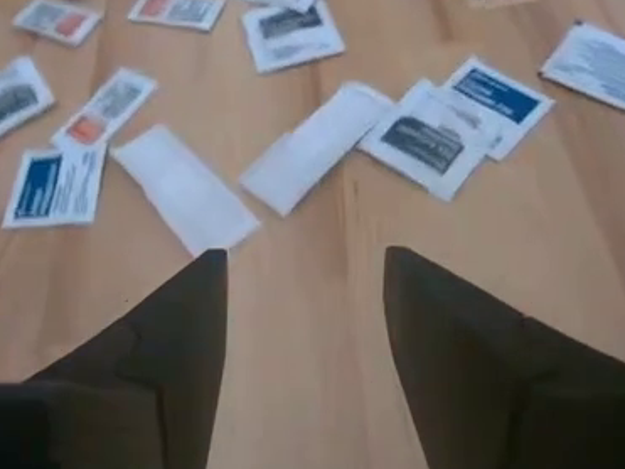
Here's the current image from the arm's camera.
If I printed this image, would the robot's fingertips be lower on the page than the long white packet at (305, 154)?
yes
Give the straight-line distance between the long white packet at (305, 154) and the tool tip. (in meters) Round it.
0.17
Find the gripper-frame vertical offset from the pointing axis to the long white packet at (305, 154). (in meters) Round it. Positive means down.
0.03
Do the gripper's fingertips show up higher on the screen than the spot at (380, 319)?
yes
